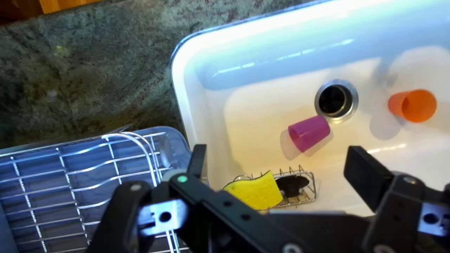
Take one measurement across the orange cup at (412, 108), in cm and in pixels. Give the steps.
True span ≈ 7.3 cm
Opposite edges: (410, 90), (415, 122)
Span in pixels = √((415 - 410)² + (122 - 90)²) = 32 px
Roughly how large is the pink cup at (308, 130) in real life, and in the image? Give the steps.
True span ≈ 9.4 cm
Opposite edges: (293, 141), (325, 119)
Span in pixels = √((325 - 293)² + (141 - 119)²) = 39 px
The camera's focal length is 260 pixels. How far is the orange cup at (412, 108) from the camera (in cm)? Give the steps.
Depth = focal length × true span / span in pixels = 260 × 7.3 / 32 = 59.3 cm
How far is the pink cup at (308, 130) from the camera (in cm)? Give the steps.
Depth = focal length × true span / span in pixels = 260 × 9.4 / 39 = 62.7 cm
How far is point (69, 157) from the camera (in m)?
0.433
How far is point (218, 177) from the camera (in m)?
0.643
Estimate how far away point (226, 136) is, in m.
0.676
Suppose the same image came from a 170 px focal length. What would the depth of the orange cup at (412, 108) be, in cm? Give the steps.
Depth = focal length × true span / span in pixels = 170 × 7.3 / 32 = 38.8 cm
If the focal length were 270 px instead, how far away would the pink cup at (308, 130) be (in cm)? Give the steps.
Depth = focal length × true span / span in pixels = 270 × 9.4 / 39 = 65.1 cm
